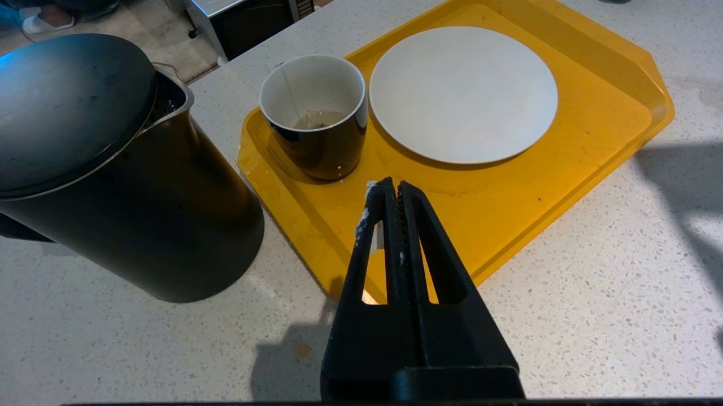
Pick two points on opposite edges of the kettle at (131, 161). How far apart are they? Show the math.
Actual size ≈ 17.1 cm
Endpoints: (131, 43), (131, 282)
Size in the image = 282 - 43 = 239 px
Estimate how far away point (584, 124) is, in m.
0.393
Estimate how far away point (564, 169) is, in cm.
36.9
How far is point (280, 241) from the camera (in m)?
0.345
